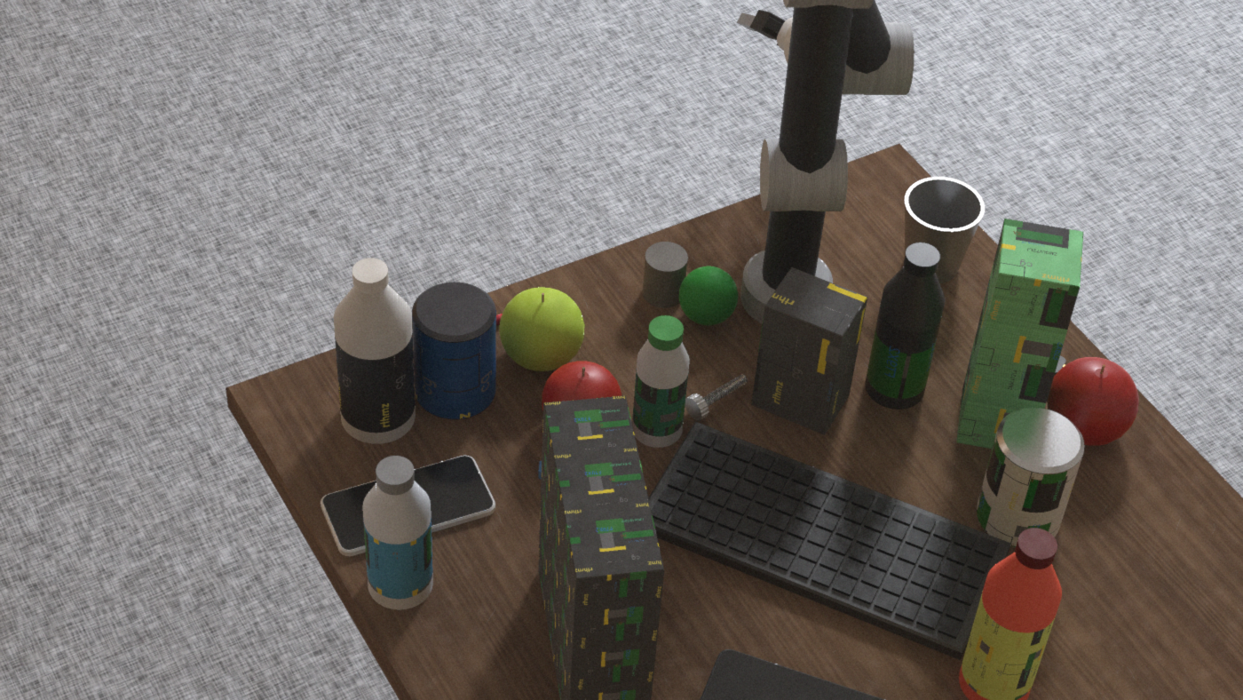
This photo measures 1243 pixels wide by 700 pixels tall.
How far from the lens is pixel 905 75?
1903 mm

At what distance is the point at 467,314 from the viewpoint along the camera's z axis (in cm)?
184.1

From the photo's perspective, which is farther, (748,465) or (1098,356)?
(1098,356)

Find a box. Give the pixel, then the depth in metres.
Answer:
(1020, 326), 1.792 metres

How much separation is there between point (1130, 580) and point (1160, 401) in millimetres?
1015

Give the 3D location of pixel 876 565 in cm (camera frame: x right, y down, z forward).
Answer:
(21.8, 18.4, 178.9)

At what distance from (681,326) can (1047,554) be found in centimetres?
39.2

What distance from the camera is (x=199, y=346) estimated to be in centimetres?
276.5

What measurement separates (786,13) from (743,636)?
5.743 feet

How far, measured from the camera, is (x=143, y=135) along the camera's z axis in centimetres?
304.6

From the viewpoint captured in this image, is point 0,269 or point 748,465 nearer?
point 748,465

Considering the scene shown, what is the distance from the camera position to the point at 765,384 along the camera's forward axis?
1.903 metres

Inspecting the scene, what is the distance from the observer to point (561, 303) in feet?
6.274

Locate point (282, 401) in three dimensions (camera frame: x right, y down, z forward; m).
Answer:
(-0.308, 0.047, 1.907)

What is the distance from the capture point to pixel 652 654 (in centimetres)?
160.2

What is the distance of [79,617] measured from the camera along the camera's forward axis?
2.460m

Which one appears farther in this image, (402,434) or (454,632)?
(402,434)

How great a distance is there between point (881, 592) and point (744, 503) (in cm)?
14.6

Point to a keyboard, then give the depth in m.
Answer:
[825, 538], 1.806 m
